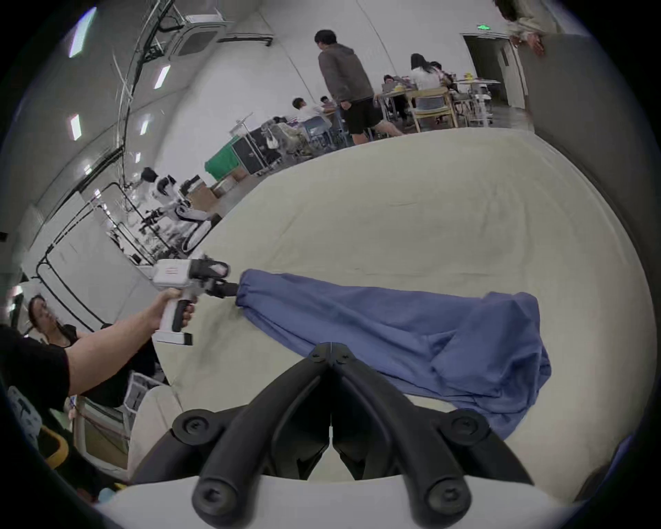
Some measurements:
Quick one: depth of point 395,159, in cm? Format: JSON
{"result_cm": 70.1}
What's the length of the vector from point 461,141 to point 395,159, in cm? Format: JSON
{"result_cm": 32.5}
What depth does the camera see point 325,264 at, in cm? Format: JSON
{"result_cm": 43.8}
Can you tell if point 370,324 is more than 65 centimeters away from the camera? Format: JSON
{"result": false}
